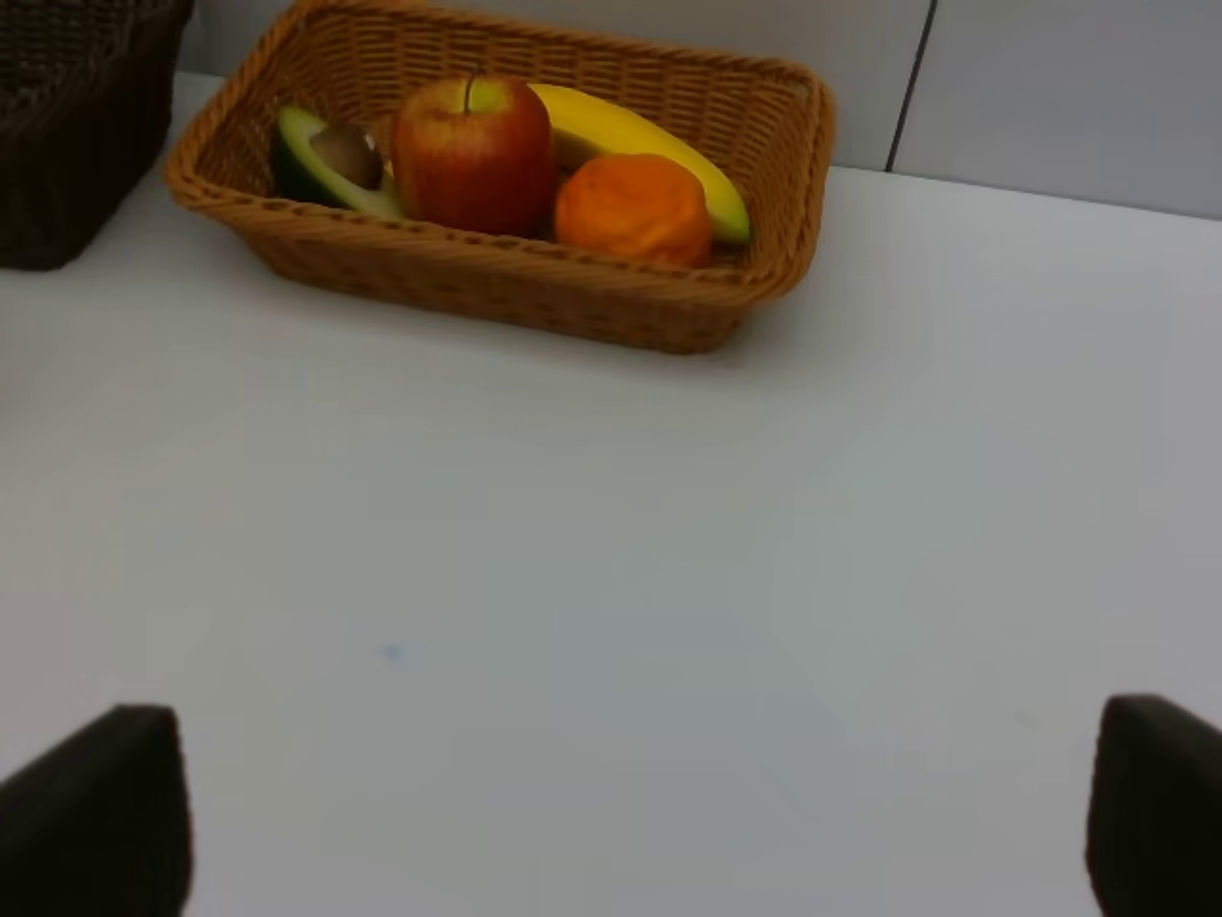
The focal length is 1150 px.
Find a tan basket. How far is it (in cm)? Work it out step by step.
Position in the image: (518, 287)
Endpoints: (196, 117), (819, 223)
Size in the image = sqrt((819 - 196)**2 + (223 - 117)**2) = 632 px
Actual size ~ 29.4 cm
Distance from the camera = focal length * actual size / size in the image = 1150 * 29.4 / 632 = 53.5 cm
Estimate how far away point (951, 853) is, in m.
0.40
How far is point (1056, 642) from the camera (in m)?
0.46
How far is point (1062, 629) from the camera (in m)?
0.46
